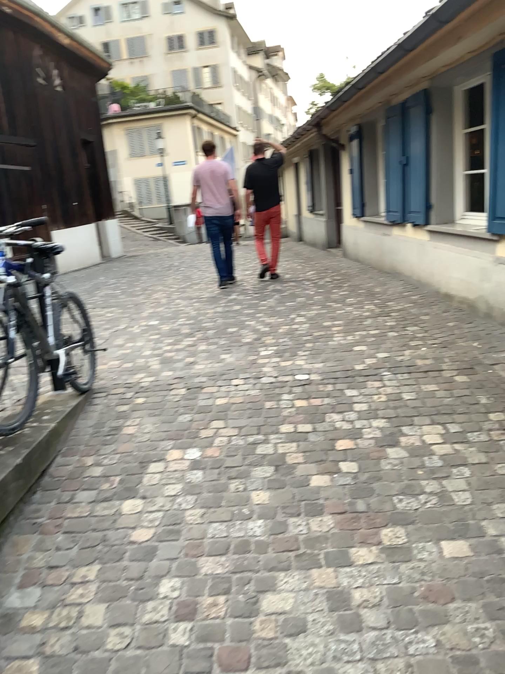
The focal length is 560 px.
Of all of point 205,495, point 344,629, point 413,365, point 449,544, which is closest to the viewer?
point 344,629

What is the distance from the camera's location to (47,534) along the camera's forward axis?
7.53 ft

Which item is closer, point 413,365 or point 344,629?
point 344,629

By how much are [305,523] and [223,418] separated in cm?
105

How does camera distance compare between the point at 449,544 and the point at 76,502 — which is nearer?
the point at 449,544

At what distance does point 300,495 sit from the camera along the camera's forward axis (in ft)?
7.89

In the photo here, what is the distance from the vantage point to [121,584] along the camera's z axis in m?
1.98

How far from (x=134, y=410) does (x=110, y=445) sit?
428 mm

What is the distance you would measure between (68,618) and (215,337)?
305cm

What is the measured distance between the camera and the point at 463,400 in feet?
10.2

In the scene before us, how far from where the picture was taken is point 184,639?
1.73 meters

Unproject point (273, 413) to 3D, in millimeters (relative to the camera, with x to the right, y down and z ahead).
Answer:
(113, 442, 3170)

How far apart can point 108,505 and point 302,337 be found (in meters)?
2.44

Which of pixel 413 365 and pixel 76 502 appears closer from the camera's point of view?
pixel 76 502

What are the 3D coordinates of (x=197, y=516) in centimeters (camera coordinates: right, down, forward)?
(-23, 75, 233)

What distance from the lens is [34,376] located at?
8.68ft

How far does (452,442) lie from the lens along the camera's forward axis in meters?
2.69

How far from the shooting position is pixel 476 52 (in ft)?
13.8

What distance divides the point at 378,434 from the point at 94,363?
1734 millimetres

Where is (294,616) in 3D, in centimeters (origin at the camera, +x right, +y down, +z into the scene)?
(13, 89, 178)

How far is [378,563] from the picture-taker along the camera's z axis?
198cm

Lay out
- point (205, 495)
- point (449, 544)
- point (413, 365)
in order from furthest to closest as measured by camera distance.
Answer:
point (413, 365) → point (205, 495) → point (449, 544)

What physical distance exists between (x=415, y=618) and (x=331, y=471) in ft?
2.88
